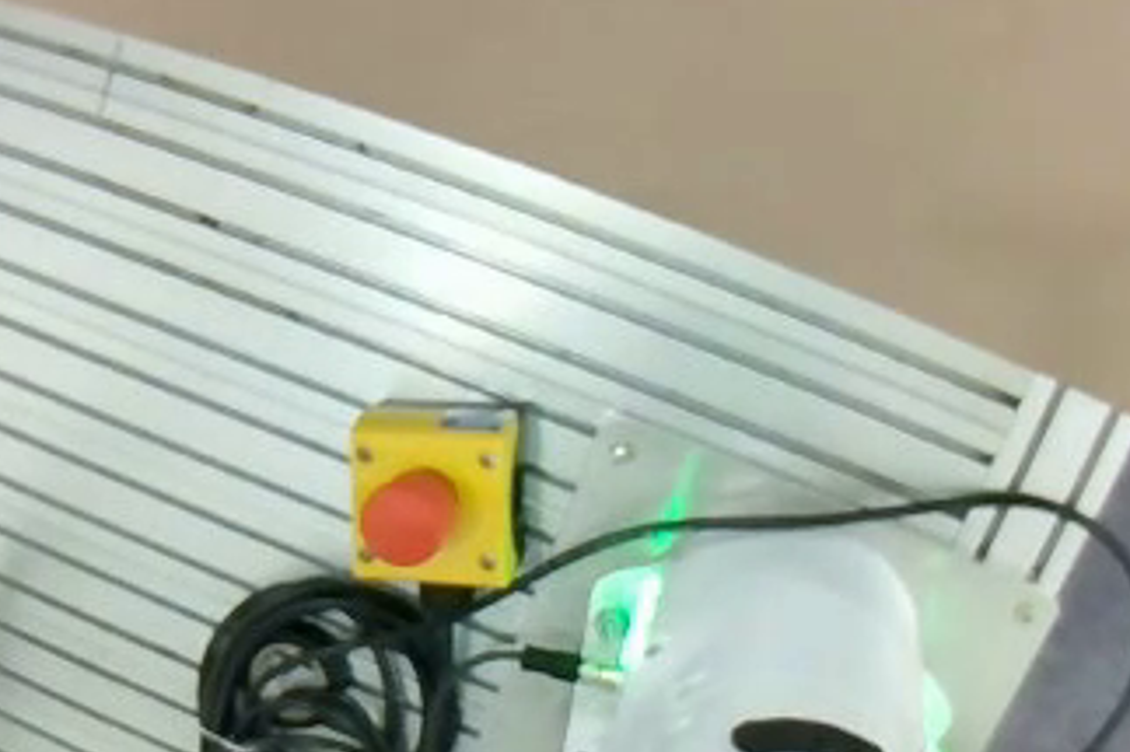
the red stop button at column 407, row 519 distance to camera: 21 in.
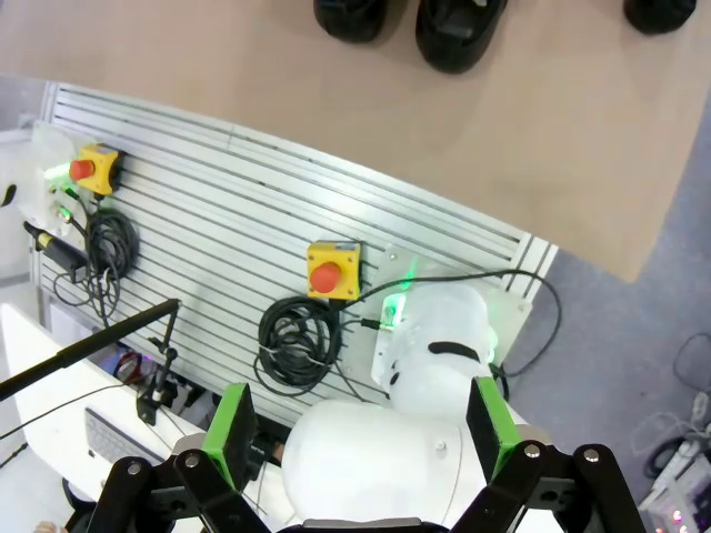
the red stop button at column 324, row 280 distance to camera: 21 in.
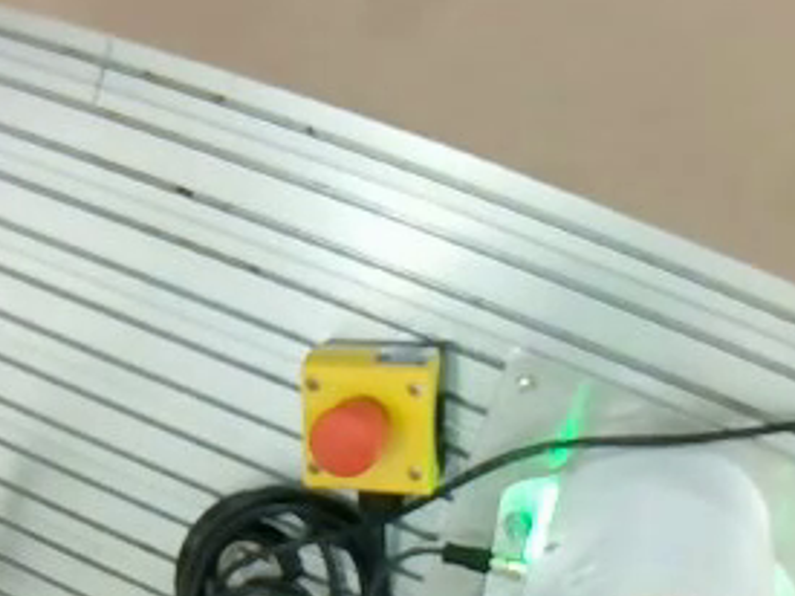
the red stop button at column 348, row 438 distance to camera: 21 in.
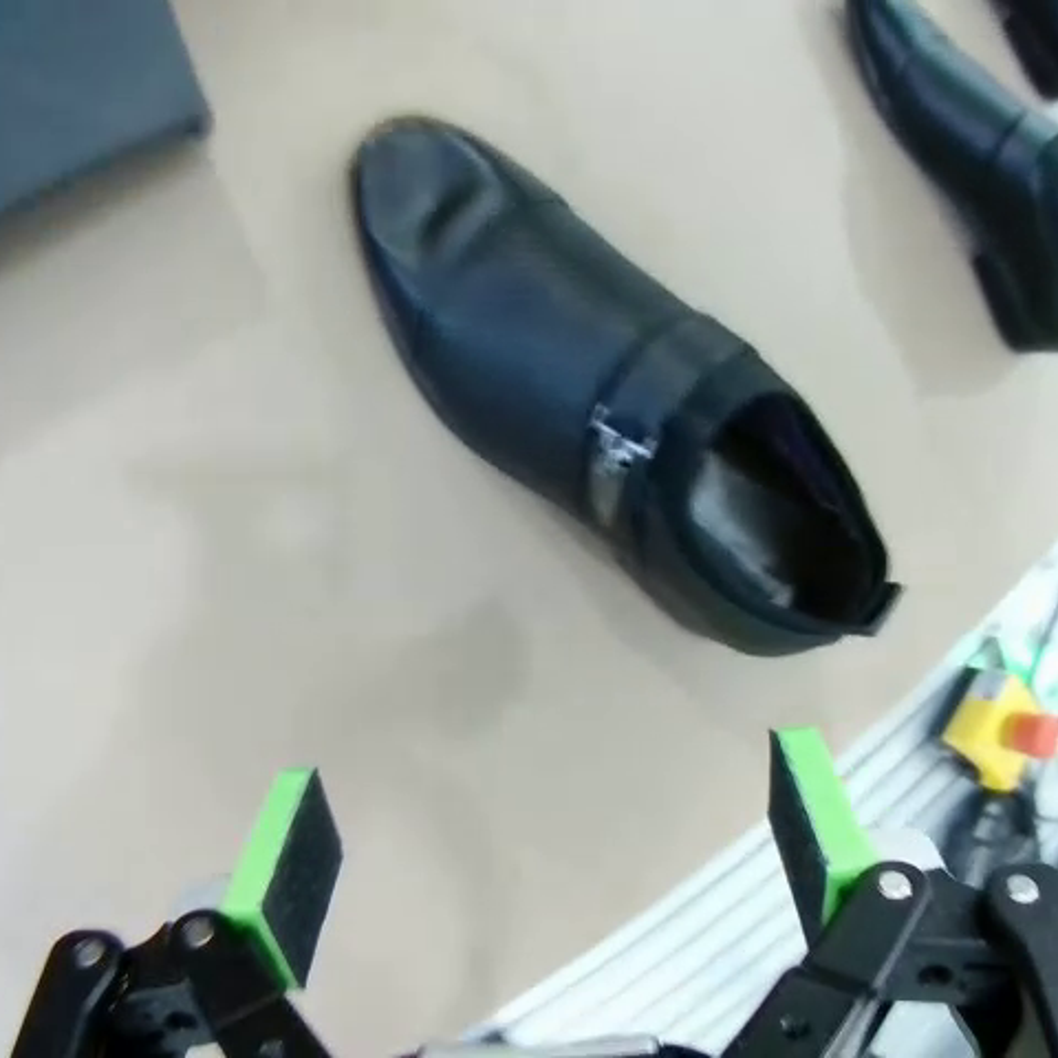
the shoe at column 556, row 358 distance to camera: 11 in.
